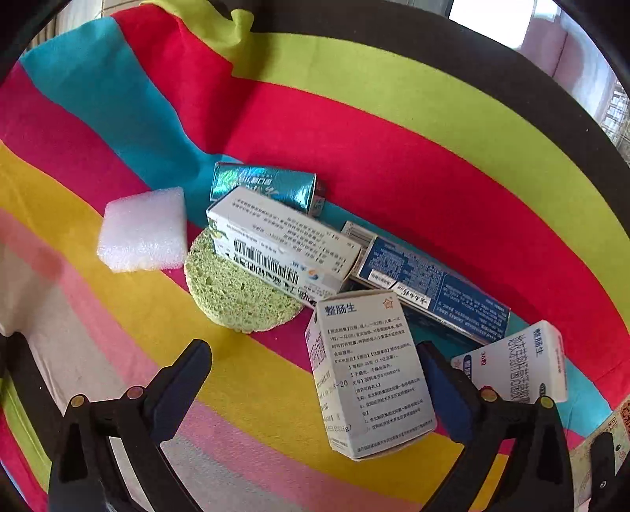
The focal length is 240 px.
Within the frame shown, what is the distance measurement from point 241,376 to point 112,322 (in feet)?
0.360

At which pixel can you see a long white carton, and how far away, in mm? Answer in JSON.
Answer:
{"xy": [283, 240], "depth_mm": 137}

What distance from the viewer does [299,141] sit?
160mm

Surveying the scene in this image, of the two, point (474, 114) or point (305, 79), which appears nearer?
point (474, 114)

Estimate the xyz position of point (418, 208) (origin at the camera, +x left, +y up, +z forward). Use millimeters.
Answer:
(-72, 43, 150)

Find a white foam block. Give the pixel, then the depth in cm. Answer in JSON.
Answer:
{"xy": [143, 230], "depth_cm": 15.1}

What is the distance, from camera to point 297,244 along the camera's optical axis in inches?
5.40

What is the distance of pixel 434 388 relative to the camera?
0.285 feet

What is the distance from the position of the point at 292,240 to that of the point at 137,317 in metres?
0.127

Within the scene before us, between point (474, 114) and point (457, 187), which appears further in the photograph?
point (457, 187)

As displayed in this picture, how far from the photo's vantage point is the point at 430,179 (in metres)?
0.134

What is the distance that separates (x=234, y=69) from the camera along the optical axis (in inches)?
5.38

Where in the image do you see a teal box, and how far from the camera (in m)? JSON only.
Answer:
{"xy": [264, 185], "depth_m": 0.165}

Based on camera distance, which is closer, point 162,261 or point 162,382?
point 162,382

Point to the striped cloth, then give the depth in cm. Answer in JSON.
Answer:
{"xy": [393, 130], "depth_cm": 12.7}

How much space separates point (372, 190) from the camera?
6.18 inches

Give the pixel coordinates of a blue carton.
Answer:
(429, 287)

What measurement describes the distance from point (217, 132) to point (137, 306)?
15.6cm

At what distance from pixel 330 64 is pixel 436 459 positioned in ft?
0.902

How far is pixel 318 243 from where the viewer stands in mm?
140

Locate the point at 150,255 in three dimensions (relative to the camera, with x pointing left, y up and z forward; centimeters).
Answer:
(12.4, 1.3, 15.6)

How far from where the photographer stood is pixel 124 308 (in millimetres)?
142

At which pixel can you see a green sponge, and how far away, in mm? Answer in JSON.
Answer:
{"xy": [236, 291], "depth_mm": 155}
